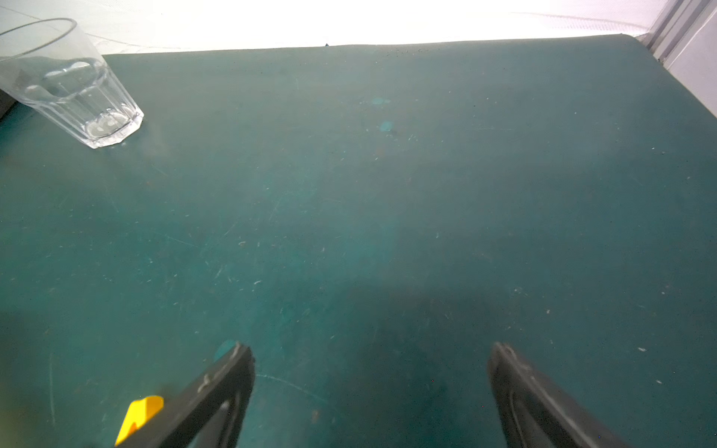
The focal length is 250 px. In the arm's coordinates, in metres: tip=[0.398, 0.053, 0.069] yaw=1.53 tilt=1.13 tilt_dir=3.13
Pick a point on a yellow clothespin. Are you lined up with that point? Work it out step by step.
Yellow clothespin: at (141, 410)
Going straight down, the gripper lands at: (377, 386)
Offset right in the picture ≈ -0.121 m
Offset up in the picture ≈ -0.012 m
Picture right, in the arm's axes = (cos(yaw), sin(yaw)) = (cos(1.53), sin(1.53)) = (0.041, 0.999)
Picture up, in the arm's axes = (-sin(yaw), cos(yaw)) = (-0.999, 0.041)
Move = offset right × picture right + offset up × picture up = -0.121 × (0.041, 0.999) + (-0.012) × (-0.999, 0.041) = (0.007, -0.121) m
Goal = tip + move = (0.398, 0.053) + (0.007, -0.121) = (0.405, -0.068) m
Distance to move = √(0.007² + (-0.121)²) = 0.121 m
Lined up (within 0.02 m)? 0.121 ≥ 0.02, so no
